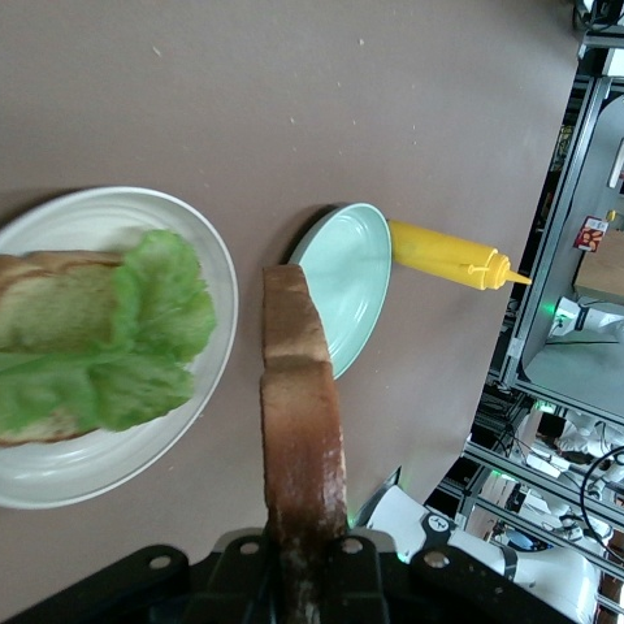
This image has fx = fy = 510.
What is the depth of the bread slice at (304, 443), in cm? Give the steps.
Physical size ~ 1.7 cm
Edge pixels: (264, 445), (341, 442)
Size in the image = sqrt((341 - 264)**2 + (445 - 442)**2) = 77 px
Distance = focal length * physical size / size in the image = 510 * 1.7 / 77 = 11.3 cm
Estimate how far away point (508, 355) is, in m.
2.229
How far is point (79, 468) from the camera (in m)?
0.328
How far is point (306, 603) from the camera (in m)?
0.113
